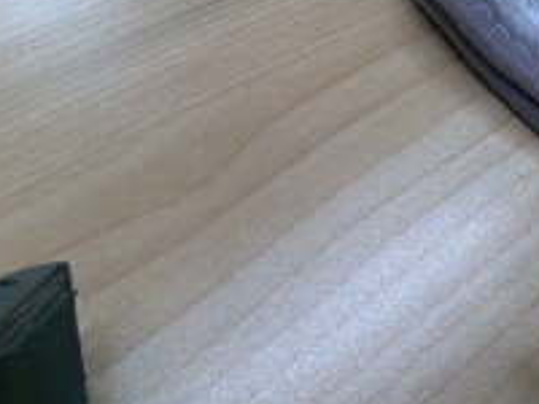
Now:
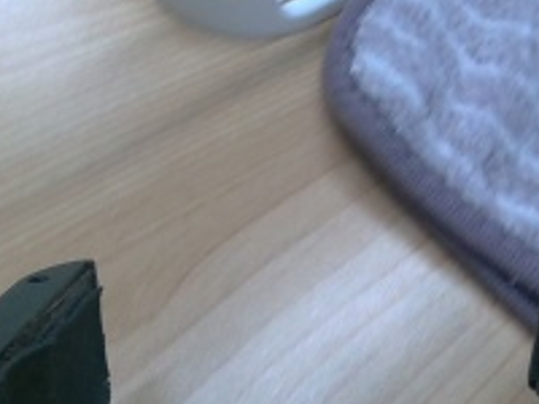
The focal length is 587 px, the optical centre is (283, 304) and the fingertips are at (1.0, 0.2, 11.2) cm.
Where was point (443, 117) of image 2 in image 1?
out of view
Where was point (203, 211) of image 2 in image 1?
[266, 79]
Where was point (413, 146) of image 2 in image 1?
[502, 10]
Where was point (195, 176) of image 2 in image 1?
[257, 44]
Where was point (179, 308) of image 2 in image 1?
[238, 173]
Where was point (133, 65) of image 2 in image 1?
out of view
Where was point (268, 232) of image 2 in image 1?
[337, 102]
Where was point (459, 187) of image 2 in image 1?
out of view
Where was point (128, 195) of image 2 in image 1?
[183, 61]
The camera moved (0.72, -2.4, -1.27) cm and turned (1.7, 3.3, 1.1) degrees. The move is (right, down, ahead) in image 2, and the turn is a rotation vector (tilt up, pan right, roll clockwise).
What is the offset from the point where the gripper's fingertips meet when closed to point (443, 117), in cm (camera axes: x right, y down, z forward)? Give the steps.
Match in image 1: out of view, so can't triangulate
Estimated depth ≈ 16.4 cm
Right of the camera = (x - centre x) × depth / focal length = (443 - 283) × 16.4 / 587 = 4.5 cm
Down from the camera = (y - centre y) × depth / focal length = (117 - 304) × 16.4 / 587 = -5.2 cm
From the fingertips = (right, down, depth) - fingertips = (4.5, -5.2, 16.4) - (1.0, 0.2, 11.2) = (3.5, -5.4, 5.2) cm
Would closing now pinch that exact spot? no
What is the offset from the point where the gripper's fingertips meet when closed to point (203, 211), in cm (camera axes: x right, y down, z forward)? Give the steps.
Match in image 1: (266, 79)
Lens distortion: small
Without the rotation = (266, 79) rotated by (-1.7, -3.3, -1.1) degrees = (228, 99)
Shift in y = 99 - 211 = -112 px
Pixels from centre = 99 - 304 = -205 px
Depth = (focal length × move down - pixels from centre × move ahead) / shift = (587 × (-2.4) - (-205) × (-1.27)) / (-112) = (-1408.8 - 260.35) / (-112) = -1669.15 / (-112) = 14.9 cm
Right of the camera = (x - centre x) × depth / focal length = (203 - 283) × 14.9 / 587 = -2.0 cm
Down from the camera = (y - centre y) × depth / focal length = (211 - 304) × 14.9 / 587 = -2.4 cm
From the fingertips = (right, down, depth) - fingertips = (-2.0, -2.4, 14.9) - (1.0, 0.2, 11.2) = (-3.0, -2.6, 3.7) cm
Would closing now pinch that exact spot? no
